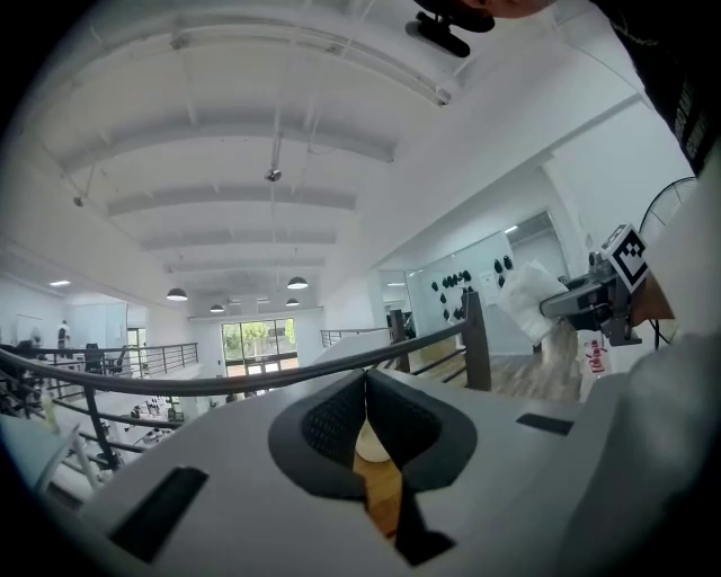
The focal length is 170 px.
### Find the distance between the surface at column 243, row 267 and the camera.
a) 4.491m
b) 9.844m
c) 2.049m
a

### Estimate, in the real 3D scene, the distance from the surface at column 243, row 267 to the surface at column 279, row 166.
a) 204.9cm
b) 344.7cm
b

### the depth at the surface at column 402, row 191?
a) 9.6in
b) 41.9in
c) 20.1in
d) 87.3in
d

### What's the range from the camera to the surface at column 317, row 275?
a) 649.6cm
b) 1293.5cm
a

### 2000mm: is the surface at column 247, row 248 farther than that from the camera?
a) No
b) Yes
b

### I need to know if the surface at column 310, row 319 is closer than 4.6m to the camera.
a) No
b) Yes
a

